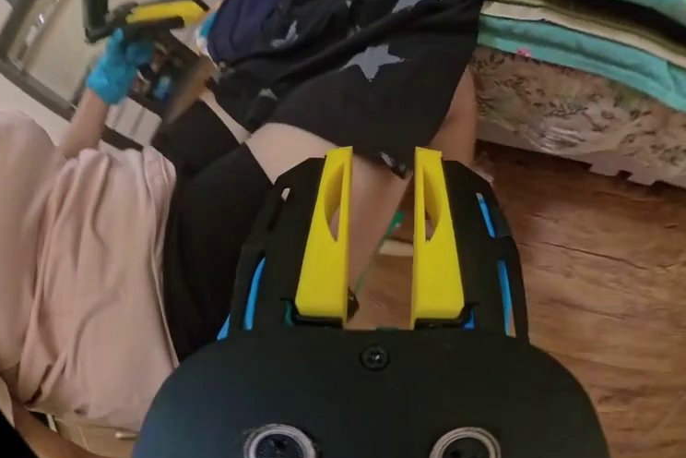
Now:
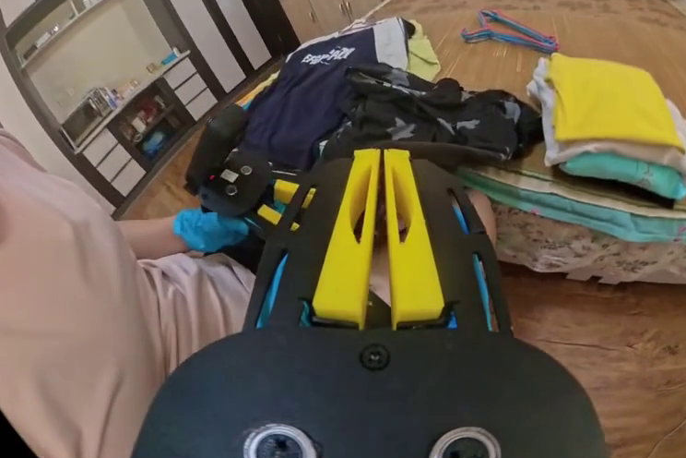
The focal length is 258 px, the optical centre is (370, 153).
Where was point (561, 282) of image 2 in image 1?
[582, 175]
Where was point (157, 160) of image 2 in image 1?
[169, 102]
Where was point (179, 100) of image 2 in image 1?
[176, 39]
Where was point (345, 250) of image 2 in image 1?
moved
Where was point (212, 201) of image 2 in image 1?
moved
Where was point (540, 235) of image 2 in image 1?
[542, 97]
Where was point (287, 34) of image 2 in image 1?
out of view
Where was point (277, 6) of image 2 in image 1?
out of view
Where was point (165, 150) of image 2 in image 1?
[175, 91]
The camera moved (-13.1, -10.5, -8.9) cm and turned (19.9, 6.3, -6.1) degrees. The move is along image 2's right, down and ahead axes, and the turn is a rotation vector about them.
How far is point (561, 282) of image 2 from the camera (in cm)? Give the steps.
In image 1: (582, 175)
Lens distortion: too large to triangulate
Depth by eye ≈ 64.2 cm
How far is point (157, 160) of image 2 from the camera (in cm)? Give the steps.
In image 1: (169, 102)
Lens distortion: too large to triangulate
Depth by eye ≈ 234.3 cm
